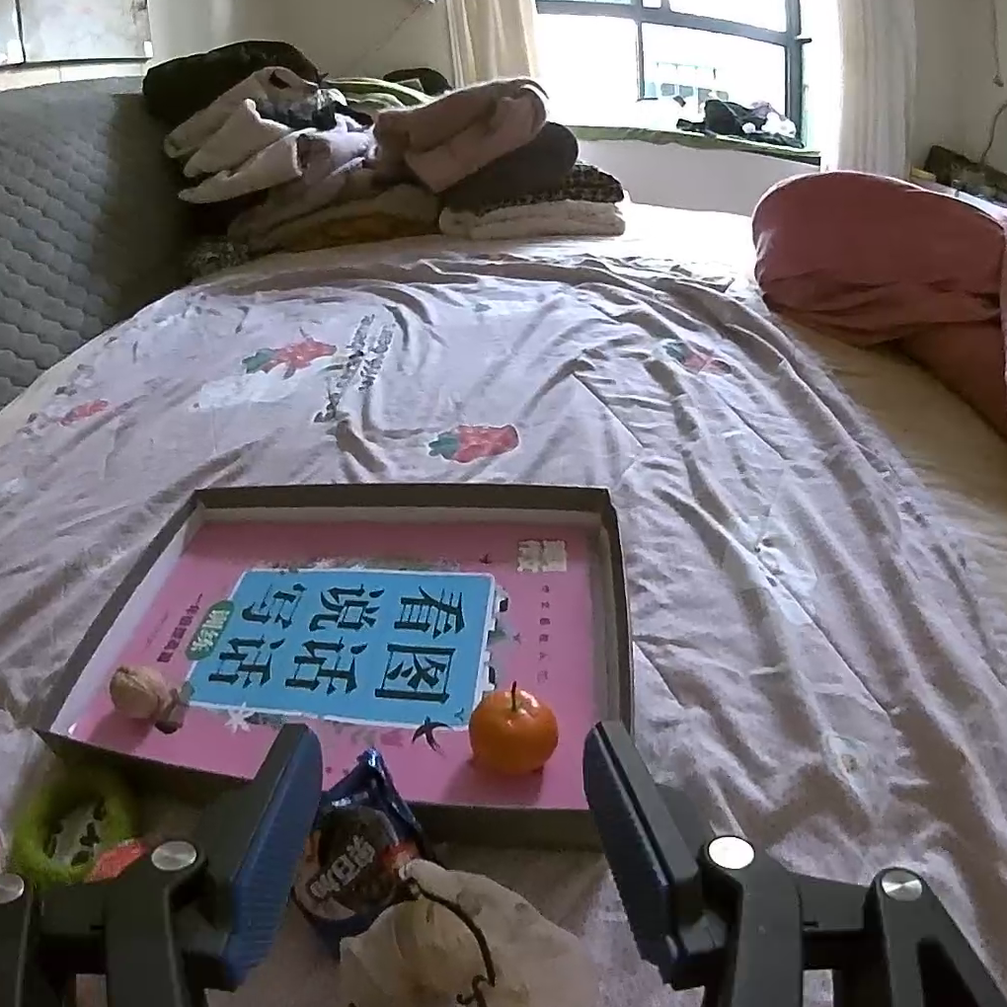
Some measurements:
On a mirror-reversed display of this view, which side of the dark snack packet at (358, 861) would the walnut show up on, left or right?
(1) left (2) right
2

To slide the walnut toward the centre of the photo, which side of it should I push, left or right?
(1) right (2) left
2

A time-of-flight sensor at the camera times light round trips. Which gives the shorter round trip: the orange at (513, 730) or the cream pouch?
(1) the orange (2) the cream pouch
2

